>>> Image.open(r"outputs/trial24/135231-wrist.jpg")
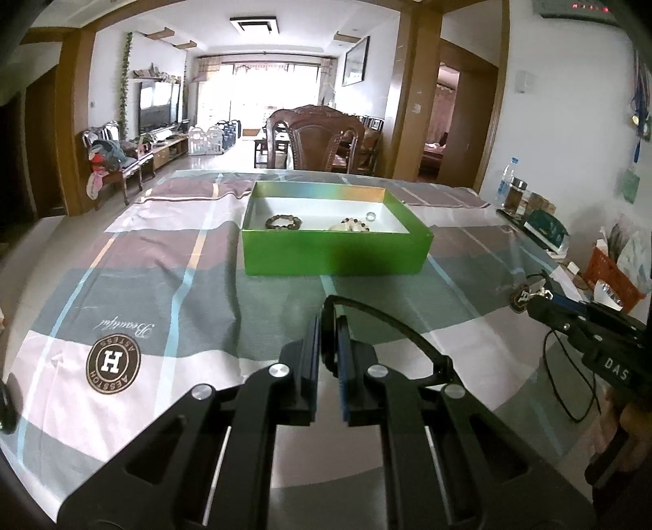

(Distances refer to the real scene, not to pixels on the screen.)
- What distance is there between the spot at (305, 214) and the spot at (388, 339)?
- 12.4 inches
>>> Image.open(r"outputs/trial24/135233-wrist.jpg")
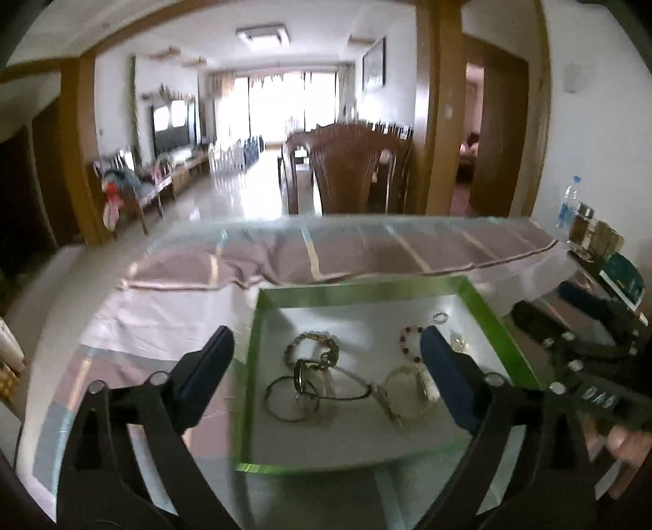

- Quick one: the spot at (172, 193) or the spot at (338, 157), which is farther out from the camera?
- The spot at (172, 193)
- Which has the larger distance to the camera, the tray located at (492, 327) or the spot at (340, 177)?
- The spot at (340, 177)
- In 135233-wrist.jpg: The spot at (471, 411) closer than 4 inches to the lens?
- Yes
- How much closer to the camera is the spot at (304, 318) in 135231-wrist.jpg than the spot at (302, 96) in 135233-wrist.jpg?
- 175.1 inches
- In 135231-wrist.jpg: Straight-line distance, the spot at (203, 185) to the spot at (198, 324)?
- 19.4 inches
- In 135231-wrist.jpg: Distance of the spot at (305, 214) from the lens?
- 19.9 inches
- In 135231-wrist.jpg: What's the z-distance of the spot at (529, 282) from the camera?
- 16.3 inches
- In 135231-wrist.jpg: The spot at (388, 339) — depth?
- 10.8 inches
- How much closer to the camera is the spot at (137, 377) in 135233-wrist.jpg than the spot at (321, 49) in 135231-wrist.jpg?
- 153.7 inches
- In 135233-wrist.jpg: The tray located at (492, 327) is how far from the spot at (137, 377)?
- 17.8 inches
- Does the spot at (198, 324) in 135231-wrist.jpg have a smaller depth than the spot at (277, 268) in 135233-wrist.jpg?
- Yes
